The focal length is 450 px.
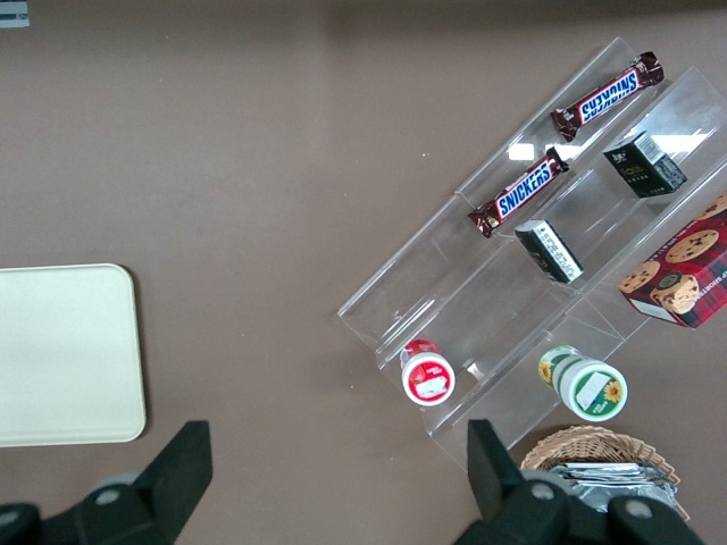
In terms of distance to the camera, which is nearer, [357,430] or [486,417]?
[486,417]

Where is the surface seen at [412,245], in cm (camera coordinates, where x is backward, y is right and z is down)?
(-60.3, 5.7, -3.1)

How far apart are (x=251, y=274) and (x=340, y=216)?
143mm

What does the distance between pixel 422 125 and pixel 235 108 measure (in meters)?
0.24

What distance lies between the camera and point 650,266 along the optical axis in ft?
1.50

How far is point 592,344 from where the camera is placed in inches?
20.69

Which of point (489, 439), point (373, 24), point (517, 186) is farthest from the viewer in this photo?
point (373, 24)

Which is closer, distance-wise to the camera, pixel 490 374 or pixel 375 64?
pixel 490 374

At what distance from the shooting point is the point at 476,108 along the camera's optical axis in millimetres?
592

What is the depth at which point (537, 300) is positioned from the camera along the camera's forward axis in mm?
611

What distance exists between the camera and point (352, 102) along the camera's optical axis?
0.59m

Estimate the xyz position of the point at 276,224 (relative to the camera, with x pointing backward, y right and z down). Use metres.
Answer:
(-0.602, -0.125, -0.060)

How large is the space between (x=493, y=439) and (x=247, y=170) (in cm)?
54.2

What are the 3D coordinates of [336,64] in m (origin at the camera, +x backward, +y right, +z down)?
(-0.584, -0.044, -0.265)

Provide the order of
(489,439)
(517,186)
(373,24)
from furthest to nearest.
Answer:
(373,24)
(517,186)
(489,439)

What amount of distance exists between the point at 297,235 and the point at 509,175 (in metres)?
0.29

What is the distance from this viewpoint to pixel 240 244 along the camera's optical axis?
60.5 cm

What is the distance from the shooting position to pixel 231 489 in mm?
637

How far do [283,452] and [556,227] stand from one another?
0.48 metres

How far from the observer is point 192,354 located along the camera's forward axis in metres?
0.62

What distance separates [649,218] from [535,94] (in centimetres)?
21.3

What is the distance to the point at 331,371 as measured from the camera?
619 mm
